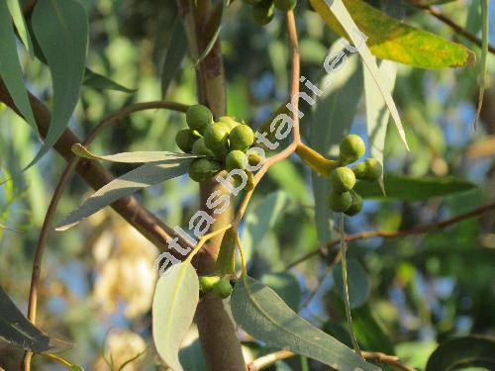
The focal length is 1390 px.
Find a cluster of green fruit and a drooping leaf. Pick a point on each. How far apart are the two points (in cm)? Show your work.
Cluster of green fruit: at (350, 176), depth ≈ 63.5 cm
Drooping leaf: at (332, 133), depth ≈ 81.0 cm
Difference in the image plane ≈ 2.7 cm
Depth difference = 81.0 - 63.5 = 17.5 cm
Total distance = √(difference in the image plane² + depth difference²) = √(2.7² + 17.5²) = 17.7 cm
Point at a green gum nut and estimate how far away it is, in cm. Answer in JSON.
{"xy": [199, 118], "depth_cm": 64.4}
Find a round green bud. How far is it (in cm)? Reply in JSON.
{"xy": [203, 169], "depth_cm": 62.4}
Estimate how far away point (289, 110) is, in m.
0.65
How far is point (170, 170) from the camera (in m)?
0.64
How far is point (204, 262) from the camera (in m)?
0.70
